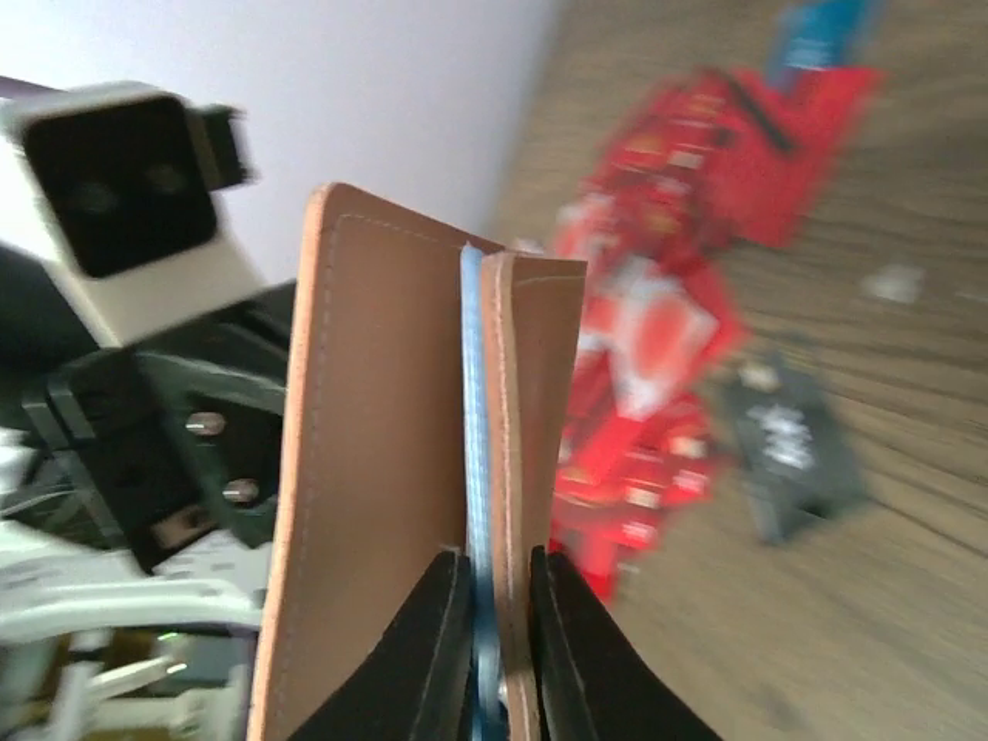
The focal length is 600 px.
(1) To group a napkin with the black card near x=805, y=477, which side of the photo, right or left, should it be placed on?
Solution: right
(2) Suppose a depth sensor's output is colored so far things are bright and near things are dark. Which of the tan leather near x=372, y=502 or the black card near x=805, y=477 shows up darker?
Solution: the tan leather
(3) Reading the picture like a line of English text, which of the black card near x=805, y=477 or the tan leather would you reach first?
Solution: the tan leather
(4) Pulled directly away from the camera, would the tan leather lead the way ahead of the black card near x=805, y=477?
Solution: no
